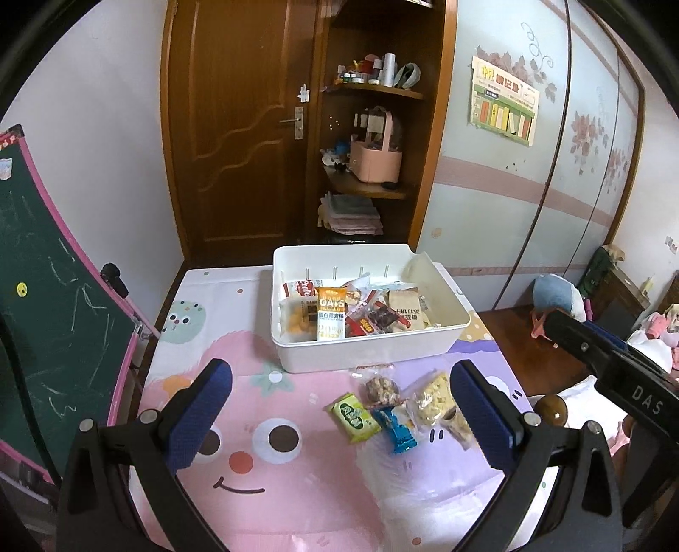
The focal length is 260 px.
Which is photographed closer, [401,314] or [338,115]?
[401,314]

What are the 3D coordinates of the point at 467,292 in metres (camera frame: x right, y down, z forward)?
(0.747, 0.025, 1.367)

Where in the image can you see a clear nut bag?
(381, 389)

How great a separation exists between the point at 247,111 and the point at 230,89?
17.7 centimetres

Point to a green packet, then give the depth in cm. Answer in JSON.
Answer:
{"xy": [353, 417], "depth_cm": 32.6}

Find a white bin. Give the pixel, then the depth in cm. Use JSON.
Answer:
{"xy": [369, 353], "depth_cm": 38.0}

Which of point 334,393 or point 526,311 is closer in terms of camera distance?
point 334,393

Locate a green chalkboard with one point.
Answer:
[51,297]

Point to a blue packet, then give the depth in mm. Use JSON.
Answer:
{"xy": [397, 429], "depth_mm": 309}

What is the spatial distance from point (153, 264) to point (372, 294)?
50.02 inches

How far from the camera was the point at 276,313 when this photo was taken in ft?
1.315

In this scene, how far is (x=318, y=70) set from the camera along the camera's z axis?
40.01 inches

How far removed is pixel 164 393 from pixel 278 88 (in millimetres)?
1438

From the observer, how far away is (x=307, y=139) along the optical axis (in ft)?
4.209

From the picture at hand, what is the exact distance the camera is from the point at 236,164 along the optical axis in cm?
130.2

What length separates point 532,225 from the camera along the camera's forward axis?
1125 mm

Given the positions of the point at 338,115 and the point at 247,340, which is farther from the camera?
the point at 338,115

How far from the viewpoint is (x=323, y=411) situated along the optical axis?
34.8 centimetres

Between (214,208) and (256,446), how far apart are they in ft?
4.923

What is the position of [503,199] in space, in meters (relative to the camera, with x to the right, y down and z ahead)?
(0.777, -0.416, 0.996)

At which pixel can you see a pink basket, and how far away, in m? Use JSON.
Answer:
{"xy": [376, 159], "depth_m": 0.970}

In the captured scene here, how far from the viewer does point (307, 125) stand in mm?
1231

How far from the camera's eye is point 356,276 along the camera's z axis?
23.04 inches
